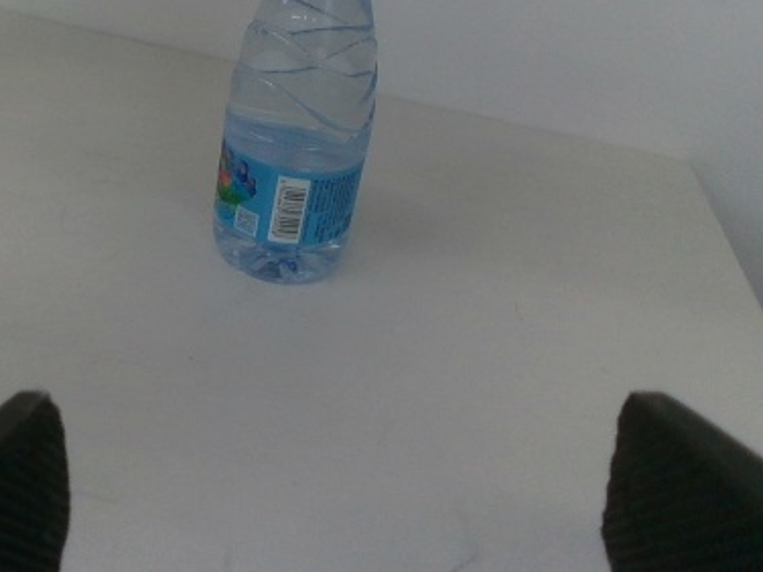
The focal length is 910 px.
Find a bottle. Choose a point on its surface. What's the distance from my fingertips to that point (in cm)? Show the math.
Where the fingertips would meet: pixel (339, 459), depth ~ 11.9 cm
Bottle: pixel (299, 116), depth ~ 38.2 cm
Ahead = object depth - fingertip depth = 38.2 - 11.9 = 26.3 cm
Right of the fingertips ~ 0.0 cm
Down from the fingertips ~ -7.2 cm
Distance = sqrt(ahead**2 + right**2 + down**2) = sqrt(26.3**2 + 0.0**2 + (-7.2)**2) = 27.3 cm
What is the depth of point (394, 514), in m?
0.312
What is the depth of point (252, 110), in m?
0.389
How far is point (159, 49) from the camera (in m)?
0.645
